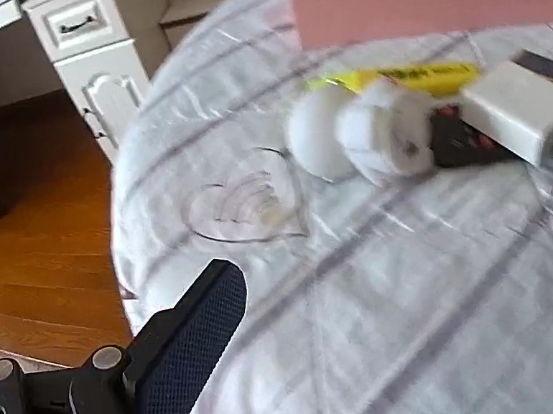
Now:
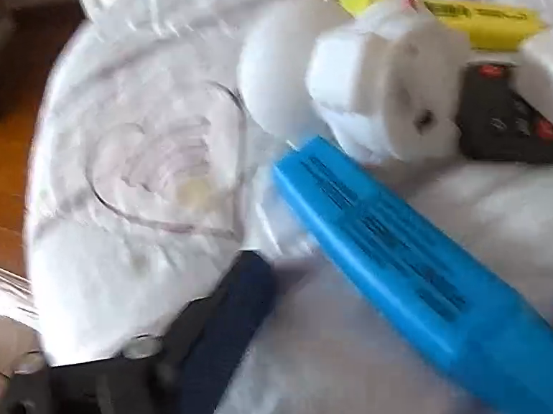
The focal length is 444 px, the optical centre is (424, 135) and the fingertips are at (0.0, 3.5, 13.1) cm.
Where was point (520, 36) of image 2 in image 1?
[463, 82]
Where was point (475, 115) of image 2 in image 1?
[441, 141]
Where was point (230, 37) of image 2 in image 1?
[263, 114]
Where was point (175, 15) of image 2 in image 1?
[215, 103]
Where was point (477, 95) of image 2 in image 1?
[440, 129]
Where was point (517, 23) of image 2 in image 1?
[461, 74]
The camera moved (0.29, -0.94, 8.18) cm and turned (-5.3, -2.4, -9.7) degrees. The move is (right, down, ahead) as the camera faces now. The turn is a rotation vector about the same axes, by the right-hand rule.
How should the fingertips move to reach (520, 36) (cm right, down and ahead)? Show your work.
Match in image 1: (463, 82)
Lens distortion: small
With the camera's turn undone = (463, 82) rotated by (5.3, 2.4, 9.7) degrees = (495, 49)
Disparity in x = 495 - 520 = -25 px
Pixels from centre = 495 - 424 = 71 px
Depth = (focal length * move right - pixels from centre * move ahead) / disparity = (444 * 0.29 - 71 * 8.18) / (-25) = (128.76 - 580.78) / (-25) = -452.02 / (-25) = 18.1 cm
Right of the camera: about 4.0 cm
Down from the camera: about -4.2 cm
Offset = (right, down, depth) - fingertips = (4.0, -4.2, 18.1) - (0.0, 3.5, 13.1) = (4.0, -7.7, 5.0) cm
If I closed now, would that point be between the fingertips? no
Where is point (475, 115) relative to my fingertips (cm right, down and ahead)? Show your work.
Match in image 1: (441, 141)
Lens distortion: small
With the camera's turn undone = (441, 141) rotated by (5.3, 2.4, 9.7) degrees = (462, 104)
Disparity in x = 462 - 475 = -13 px
Pixels from centre = 462 - 424 = 38 px
Depth = (focal length * move right - pixels from centre * move ahead) / disparity = (444 * 0.29 - 38 * 8.18) / (-13) = (128.76 - 310.84) / (-13) = -182.08 / (-13) = 14.0 cm
Right of the camera = (x - centre x) * depth / focal length = (475 - 424) * 14.0 / 444 = 1.6 cm
Down from the camera = (y - centre y) * depth / focal length = (115 - 135) * 14.0 / 444 = -0.6 cm
Offset = (right, down, depth) - fingertips = (1.6, -0.6, 14.0) - (0.0, 3.5, 13.1) = (1.6, -4.1, 0.9) cm
If I closed now, would that point be between the fingertips? no
